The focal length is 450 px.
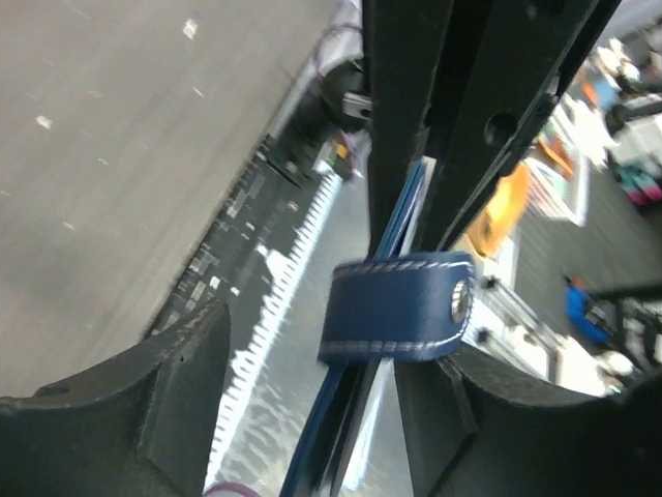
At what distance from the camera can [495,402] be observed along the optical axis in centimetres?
6.3

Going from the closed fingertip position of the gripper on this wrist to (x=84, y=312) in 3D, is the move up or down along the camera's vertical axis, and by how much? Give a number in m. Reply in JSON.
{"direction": "down", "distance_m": 0.041}

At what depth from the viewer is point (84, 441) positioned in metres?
0.05

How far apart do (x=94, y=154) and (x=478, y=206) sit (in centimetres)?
42.7

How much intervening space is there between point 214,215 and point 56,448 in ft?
1.61

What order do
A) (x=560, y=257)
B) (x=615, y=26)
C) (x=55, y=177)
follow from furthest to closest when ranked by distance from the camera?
(x=560, y=257) > (x=615, y=26) > (x=55, y=177)

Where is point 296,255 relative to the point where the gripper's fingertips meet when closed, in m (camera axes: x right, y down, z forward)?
(-0.038, -0.010, 0.439)

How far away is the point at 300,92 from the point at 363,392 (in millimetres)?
623

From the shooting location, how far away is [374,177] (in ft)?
0.46

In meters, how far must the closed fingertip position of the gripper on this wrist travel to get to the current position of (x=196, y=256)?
0.38

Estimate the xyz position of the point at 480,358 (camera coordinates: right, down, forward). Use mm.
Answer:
(31, 23, 92)

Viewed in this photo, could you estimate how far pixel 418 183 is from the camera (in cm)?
13.6

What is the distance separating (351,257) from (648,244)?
5188mm

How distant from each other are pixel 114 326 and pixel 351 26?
0.62 metres

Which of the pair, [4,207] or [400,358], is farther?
[4,207]

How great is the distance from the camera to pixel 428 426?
0.304 feet

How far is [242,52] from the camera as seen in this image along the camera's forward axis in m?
0.61

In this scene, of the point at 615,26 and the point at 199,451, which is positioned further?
the point at 615,26

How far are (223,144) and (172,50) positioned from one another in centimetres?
12.8

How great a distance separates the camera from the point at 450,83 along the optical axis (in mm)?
127

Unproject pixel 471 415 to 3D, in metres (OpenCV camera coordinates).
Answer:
(0.022, 0.026, 0.070)

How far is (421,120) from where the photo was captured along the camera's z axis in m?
0.13

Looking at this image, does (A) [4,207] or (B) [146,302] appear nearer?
(A) [4,207]

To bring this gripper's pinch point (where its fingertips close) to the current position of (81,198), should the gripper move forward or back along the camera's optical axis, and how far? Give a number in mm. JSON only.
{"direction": "forward", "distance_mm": 281}

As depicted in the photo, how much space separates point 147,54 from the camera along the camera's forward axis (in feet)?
1.69

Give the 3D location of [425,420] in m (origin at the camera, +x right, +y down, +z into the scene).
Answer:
(0.020, 0.037, 0.095)

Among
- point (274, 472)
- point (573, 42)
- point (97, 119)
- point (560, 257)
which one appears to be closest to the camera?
point (573, 42)
